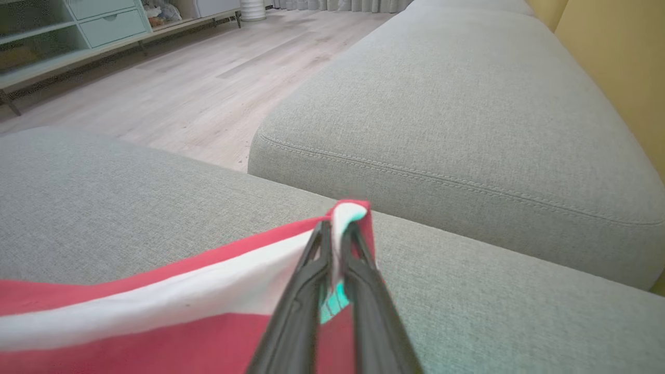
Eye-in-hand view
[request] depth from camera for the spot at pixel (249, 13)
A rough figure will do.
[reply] 260cm
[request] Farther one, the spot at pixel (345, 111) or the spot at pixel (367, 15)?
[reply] the spot at pixel (367, 15)
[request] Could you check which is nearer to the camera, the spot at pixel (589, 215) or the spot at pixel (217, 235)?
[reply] the spot at pixel (217, 235)
